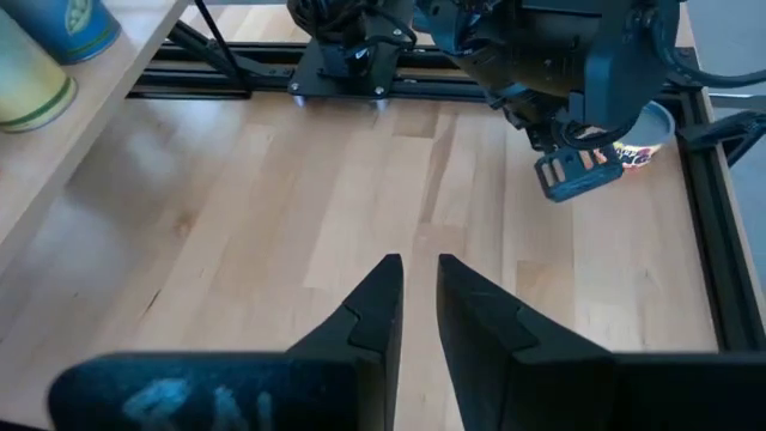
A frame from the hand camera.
Taking x to grow rightward, would the offset dx = x_object - x_centre for the can at pixel (x=73, y=25) be positive or negative? negative
Which side of the image has the small tin at pixel (x=652, y=132) in it, left or right? right
